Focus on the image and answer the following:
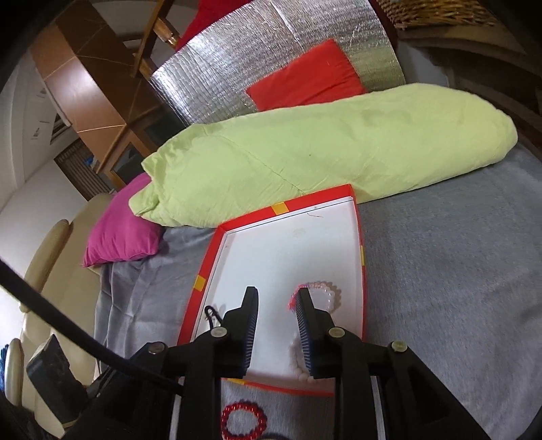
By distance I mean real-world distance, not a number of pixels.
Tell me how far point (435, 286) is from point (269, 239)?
0.254m

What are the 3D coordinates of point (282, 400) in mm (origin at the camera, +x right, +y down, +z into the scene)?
(8, 173, 173)

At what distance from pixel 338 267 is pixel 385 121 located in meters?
0.217

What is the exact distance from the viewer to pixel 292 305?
0.240 meters

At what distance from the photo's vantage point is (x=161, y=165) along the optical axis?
0.444 meters

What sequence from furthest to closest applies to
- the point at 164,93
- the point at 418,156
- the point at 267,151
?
the point at 164,93
the point at 267,151
the point at 418,156

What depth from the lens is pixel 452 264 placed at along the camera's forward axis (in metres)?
0.166

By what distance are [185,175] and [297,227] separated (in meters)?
0.243

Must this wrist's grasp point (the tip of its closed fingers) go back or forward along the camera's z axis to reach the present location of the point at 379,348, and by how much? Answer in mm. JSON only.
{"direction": "back", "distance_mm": 63}

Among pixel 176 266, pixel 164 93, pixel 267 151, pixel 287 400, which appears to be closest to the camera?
pixel 287 400

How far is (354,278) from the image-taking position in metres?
0.221

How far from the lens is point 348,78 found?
521 mm

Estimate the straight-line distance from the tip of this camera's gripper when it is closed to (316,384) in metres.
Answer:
0.121

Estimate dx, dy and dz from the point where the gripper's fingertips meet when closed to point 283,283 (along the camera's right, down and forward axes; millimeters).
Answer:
(11, 22, 142)

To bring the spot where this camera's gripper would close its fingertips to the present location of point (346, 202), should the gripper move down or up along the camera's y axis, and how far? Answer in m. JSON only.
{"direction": "up", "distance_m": 0.090}

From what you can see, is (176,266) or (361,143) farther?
(176,266)

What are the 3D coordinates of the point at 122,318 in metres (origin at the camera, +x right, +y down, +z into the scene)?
(-0.470, 0.248, 0.484)

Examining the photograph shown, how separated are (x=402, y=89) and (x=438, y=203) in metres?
0.266

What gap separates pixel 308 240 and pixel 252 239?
0.112 metres

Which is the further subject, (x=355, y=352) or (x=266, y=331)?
(x=266, y=331)

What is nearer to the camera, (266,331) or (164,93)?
(266,331)

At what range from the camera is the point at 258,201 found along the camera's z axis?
1.140 ft

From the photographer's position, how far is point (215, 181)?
0.341 meters

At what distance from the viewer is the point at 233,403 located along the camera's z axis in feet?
0.619

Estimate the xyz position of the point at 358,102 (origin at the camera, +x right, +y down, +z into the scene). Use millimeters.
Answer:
(155, -251, 300)

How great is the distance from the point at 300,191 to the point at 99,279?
2.588ft

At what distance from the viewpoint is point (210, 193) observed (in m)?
0.355
